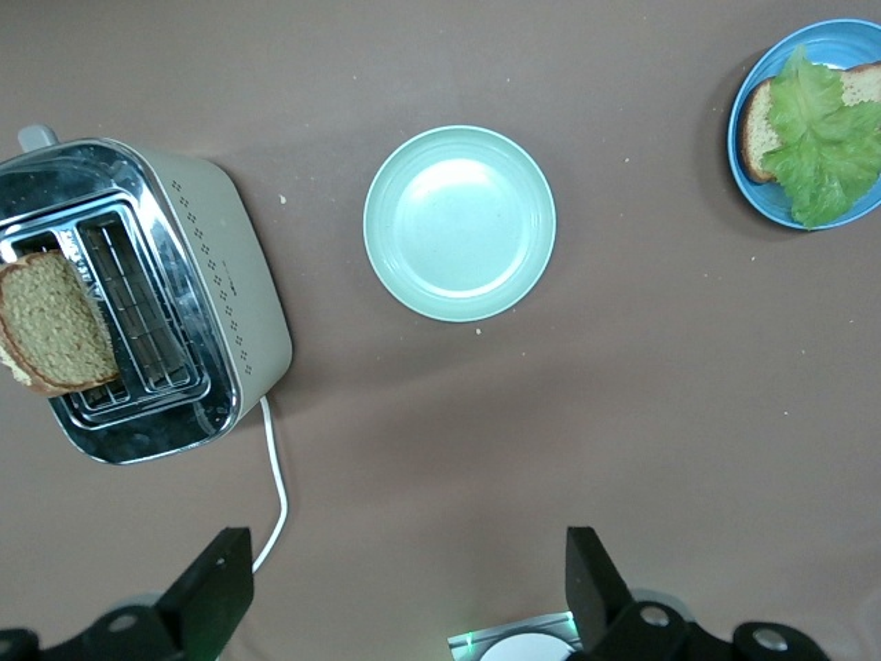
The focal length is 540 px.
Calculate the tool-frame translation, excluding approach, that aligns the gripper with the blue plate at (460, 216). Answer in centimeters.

2.6 centimeters to the right, 15.3 centimeters up

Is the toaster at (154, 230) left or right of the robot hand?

left

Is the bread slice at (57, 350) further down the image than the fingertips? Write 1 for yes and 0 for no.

0

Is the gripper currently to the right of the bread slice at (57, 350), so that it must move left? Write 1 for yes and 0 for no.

1

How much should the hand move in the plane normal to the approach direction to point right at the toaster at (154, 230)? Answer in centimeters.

20.7 centimeters to the left, 12.0 centimeters up

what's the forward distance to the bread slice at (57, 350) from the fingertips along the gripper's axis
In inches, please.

9.1 inches

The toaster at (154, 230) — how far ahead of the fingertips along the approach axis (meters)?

0.242 meters

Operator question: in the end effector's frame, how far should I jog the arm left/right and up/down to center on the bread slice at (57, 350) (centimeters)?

27.8 centimeters to the left, 3.2 centimeters up

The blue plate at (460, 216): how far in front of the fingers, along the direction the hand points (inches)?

16.4 inches

